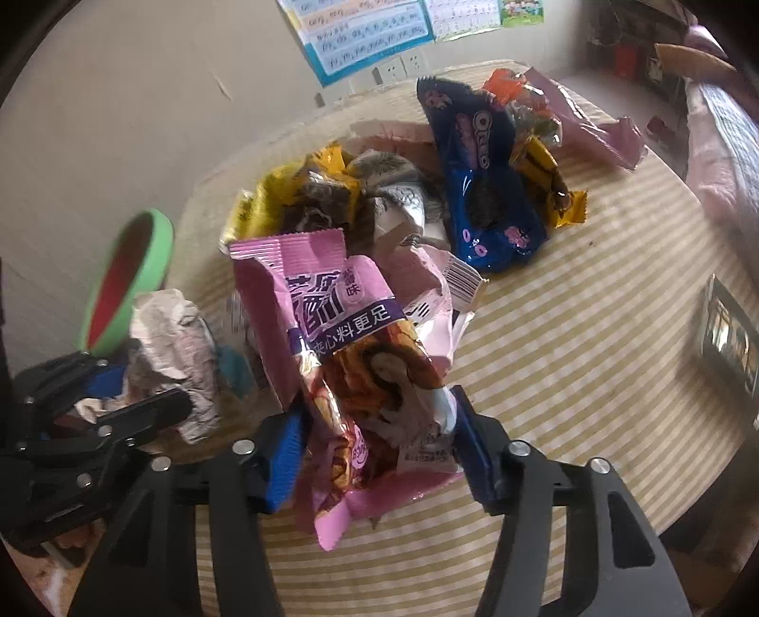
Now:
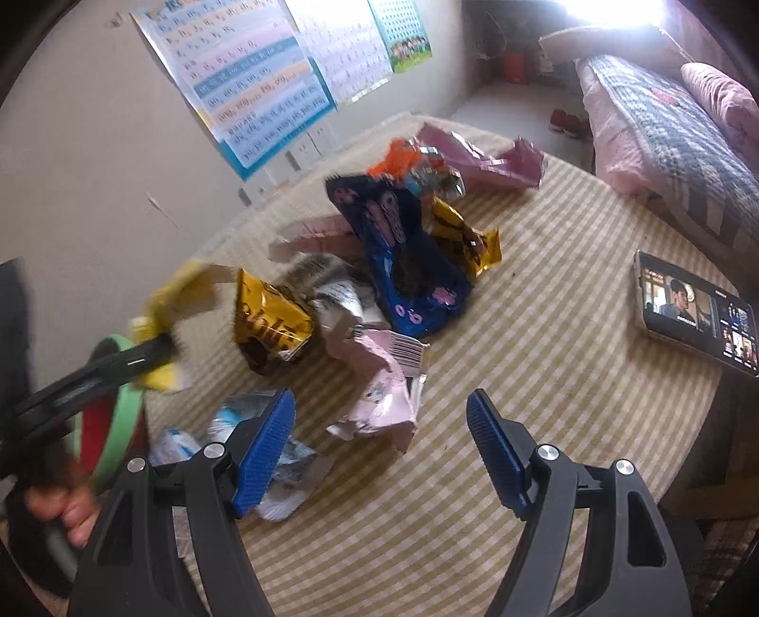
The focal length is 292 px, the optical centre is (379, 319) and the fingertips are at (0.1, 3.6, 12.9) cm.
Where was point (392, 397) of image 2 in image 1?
[433, 325]
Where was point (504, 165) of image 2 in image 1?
[605, 135]
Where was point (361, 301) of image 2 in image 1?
[426, 212]
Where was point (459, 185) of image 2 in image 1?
[558, 136]
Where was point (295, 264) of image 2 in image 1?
[362, 159]
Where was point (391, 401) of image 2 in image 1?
[430, 329]
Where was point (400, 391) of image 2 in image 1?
[443, 321]
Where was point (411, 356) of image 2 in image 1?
[464, 287]
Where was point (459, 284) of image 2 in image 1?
[534, 231]
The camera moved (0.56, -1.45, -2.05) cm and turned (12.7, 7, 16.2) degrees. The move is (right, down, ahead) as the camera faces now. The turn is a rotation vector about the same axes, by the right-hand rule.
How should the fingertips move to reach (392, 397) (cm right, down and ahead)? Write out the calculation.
In image 1: (433, 325)
Lens distortion: too large to triangulate
Depth ≈ 14.3 cm
Right of the camera = (x - centre x) * depth / focal length = (392 - 379) * 14.3 / 292 = 0.6 cm
Down from the camera = (y - centre y) * depth / focal length = (397 - 319) * 14.3 / 292 = 3.8 cm
From the fingertips = (right, down, depth) - fingertips = (0.6, 3.8, 14.3) - (0.1, 3.6, 12.9) = (0.5, 0.2, 1.4) cm
Between the fingers? maybe
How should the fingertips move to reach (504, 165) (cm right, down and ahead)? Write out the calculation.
In image 1: (605, 135)
Lens distortion: too large to triangulate
Depth ≈ 22.7 cm
Right of the camera ≈ 11.7 cm
Down from the camera ≈ -14.4 cm
From the fingertips = (right, down, depth) - fingertips = (11.7, -14.4, 22.7) - (0.1, 3.6, 12.9) = (11.6, -18.0, 9.8) cm
Between the fingers? no
